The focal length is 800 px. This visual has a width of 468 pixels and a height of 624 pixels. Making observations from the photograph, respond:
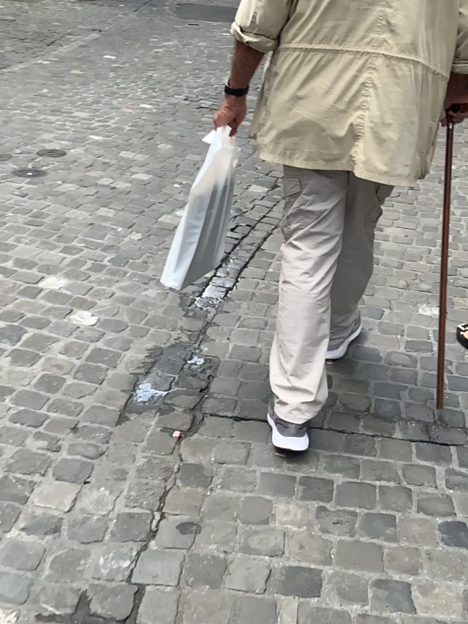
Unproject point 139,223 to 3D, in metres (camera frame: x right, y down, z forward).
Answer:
(-0.43, -0.40, 3.62)

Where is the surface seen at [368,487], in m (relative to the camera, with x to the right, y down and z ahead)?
(0.34, 0.43, 2.04)

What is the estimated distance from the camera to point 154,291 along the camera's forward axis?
2999mm

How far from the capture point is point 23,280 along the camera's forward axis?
2.97m

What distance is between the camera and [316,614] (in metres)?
1.67

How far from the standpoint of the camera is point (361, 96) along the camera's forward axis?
72.7 inches

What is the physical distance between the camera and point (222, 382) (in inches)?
97.6

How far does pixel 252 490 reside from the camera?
2.01 metres

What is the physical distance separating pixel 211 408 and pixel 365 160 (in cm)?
88

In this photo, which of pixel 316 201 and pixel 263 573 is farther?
pixel 316 201

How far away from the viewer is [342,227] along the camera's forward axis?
6.85 ft

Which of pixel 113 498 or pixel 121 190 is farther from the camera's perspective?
pixel 121 190

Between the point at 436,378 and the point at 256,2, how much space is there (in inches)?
51.0

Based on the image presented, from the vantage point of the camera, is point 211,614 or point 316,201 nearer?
point 211,614

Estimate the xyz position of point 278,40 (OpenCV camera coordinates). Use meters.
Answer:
(0.11, -0.67, 1.92)

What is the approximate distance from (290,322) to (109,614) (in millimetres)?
827

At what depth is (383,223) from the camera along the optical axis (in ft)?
12.6

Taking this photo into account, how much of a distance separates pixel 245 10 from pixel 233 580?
1.30 m

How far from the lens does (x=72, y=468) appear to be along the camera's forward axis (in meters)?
2.05

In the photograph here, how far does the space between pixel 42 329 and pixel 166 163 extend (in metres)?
2.00

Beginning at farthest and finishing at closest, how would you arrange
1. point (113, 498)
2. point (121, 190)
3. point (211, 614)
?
point (121, 190), point (113, 498), point (211, 614)

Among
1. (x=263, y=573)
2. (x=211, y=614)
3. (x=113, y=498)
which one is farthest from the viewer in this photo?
(x=113, y=498)

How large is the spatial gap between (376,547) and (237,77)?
117 centimetres
